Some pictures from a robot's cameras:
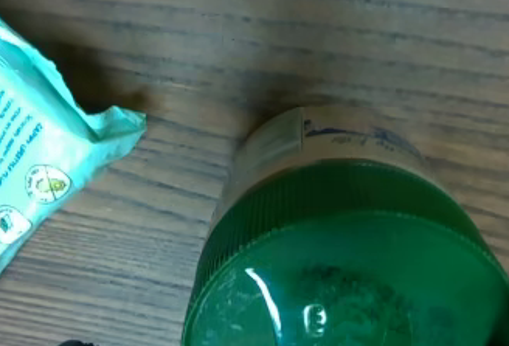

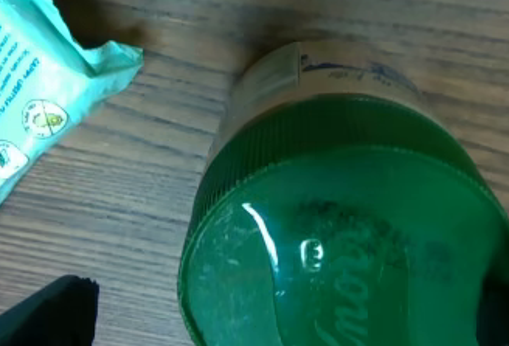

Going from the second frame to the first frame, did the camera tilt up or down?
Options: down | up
up
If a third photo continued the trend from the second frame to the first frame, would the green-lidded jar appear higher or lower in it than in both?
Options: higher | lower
lower
